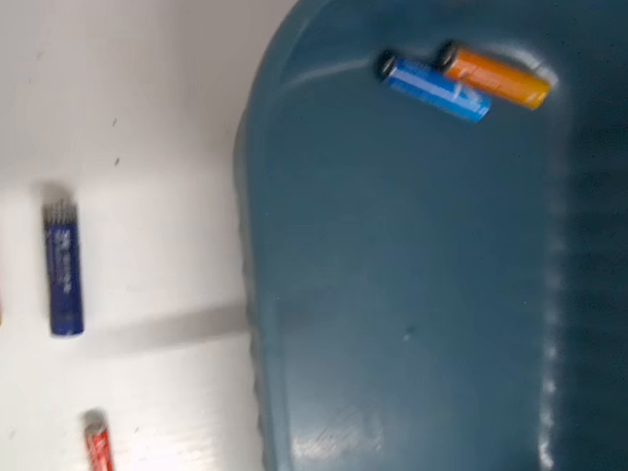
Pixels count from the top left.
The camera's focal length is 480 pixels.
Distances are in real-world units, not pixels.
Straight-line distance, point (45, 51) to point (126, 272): 81 millimetres.
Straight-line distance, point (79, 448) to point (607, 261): 223 millimetres.
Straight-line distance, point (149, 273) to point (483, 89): 145 millimetres.
